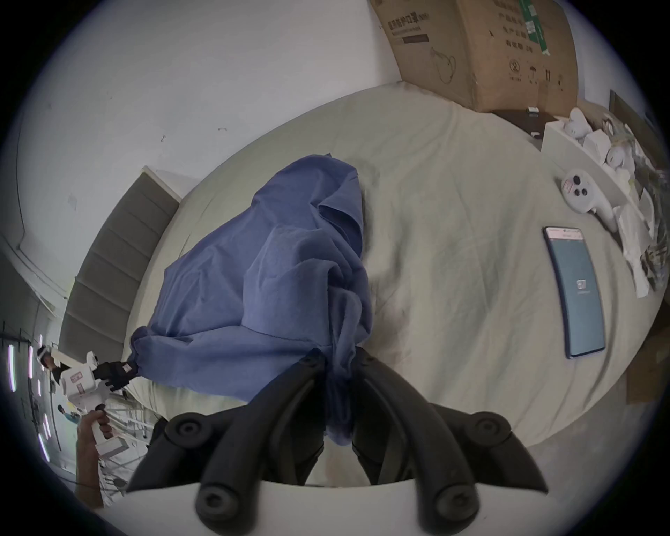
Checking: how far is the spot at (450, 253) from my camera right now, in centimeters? 19.2
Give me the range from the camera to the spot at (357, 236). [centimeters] 22.2
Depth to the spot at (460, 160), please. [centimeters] 24.9
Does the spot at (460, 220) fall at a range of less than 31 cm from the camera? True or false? true
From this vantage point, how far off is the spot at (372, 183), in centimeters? 29.1
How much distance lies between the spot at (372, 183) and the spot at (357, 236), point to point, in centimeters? 12.5
